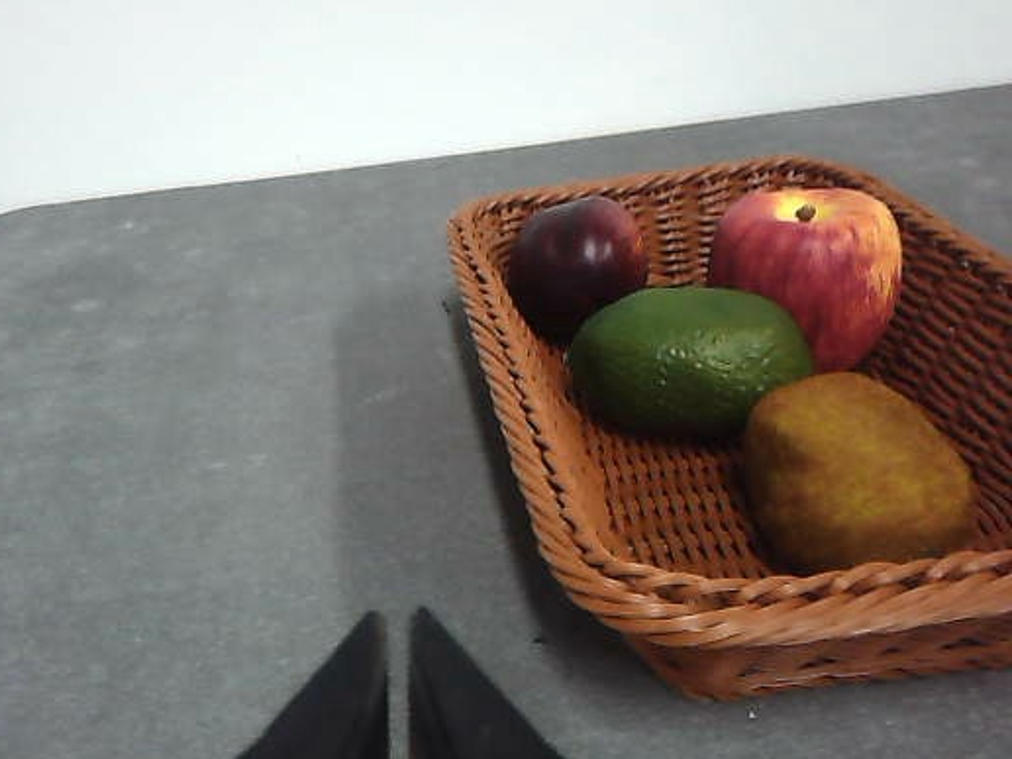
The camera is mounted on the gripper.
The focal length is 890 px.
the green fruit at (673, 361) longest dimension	8.3 cm
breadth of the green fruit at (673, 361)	5.4 cm
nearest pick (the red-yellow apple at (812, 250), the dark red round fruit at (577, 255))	the red-yellow apple
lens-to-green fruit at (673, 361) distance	30.7 cm
